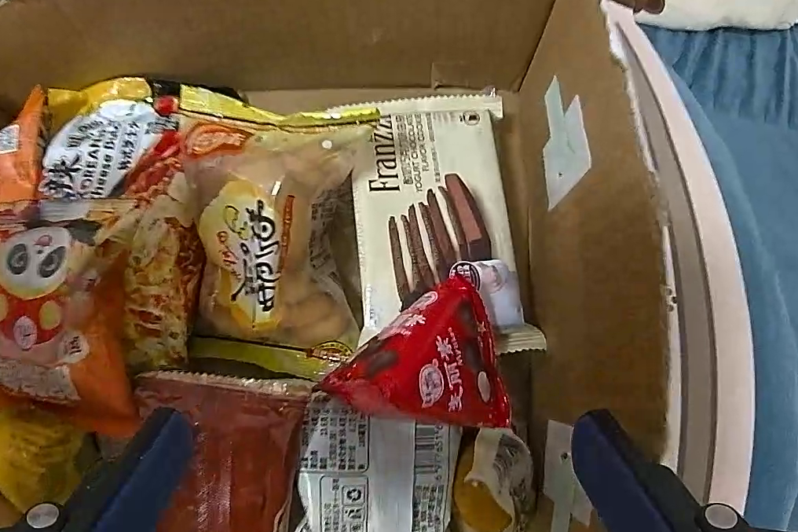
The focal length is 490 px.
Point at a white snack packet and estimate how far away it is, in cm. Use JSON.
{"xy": [372, 482], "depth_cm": 16.7}
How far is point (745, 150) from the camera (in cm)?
59.1
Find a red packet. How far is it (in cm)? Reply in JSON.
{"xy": [429, 368], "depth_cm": 14.5}
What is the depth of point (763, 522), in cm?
17.6
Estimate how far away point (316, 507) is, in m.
0.16
